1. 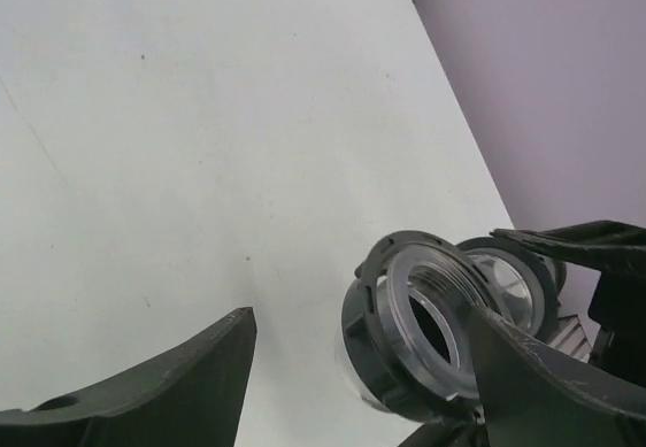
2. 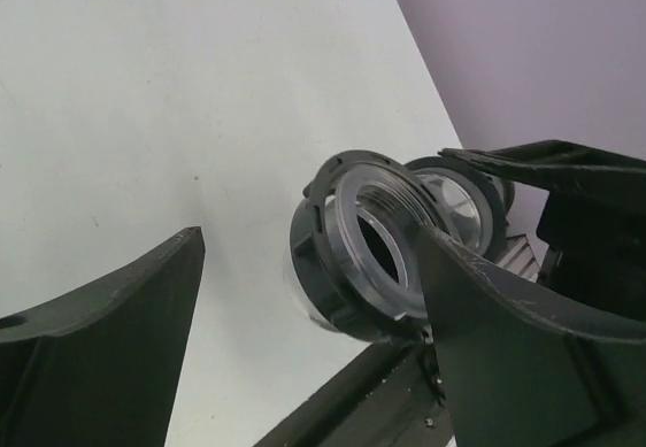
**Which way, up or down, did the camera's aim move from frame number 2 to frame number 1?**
up

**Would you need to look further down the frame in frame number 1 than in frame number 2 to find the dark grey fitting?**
yes

